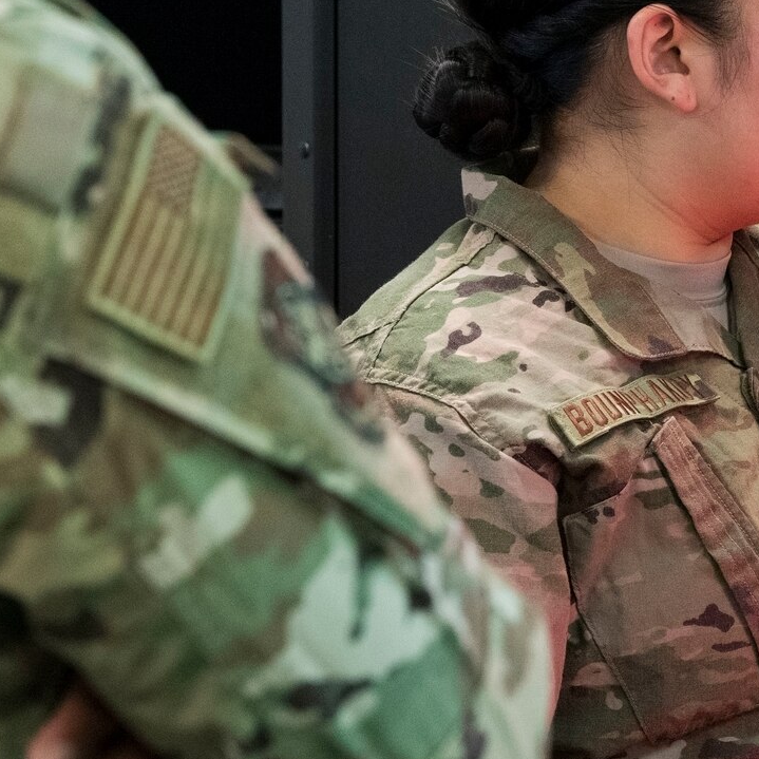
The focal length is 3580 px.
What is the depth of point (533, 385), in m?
1.90
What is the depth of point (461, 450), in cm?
185.9
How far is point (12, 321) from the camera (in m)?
1.22
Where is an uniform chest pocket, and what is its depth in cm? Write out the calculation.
Location: (683, 594)
Edges: (637, 463), (734, 713)
Apparent size = √((734 − 637)² + (713 − 463)²) = 268 px
Actual size ≈ 14.1 cm
Depth = focal length × actual size ÷ apparent size = 3580 × 14.1 ÷ 268 = 188.4 cm
